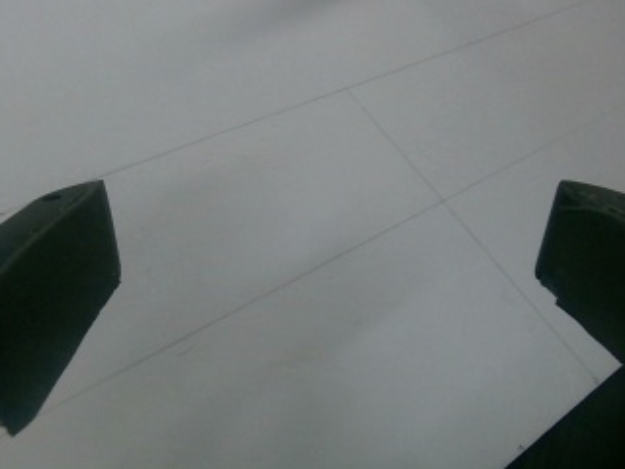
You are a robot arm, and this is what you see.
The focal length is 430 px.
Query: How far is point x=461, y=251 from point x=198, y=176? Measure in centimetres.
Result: Approximately 14 centimetres.
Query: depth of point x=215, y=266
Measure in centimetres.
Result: Point x=215, y=266 sits about 19 centimetres away.
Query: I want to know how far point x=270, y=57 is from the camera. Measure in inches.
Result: The depth is 10 inches.
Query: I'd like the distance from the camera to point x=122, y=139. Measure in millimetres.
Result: It's about 217 millimetres away.
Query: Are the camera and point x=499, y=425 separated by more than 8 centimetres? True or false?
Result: True.
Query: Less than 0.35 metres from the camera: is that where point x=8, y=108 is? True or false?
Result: True.
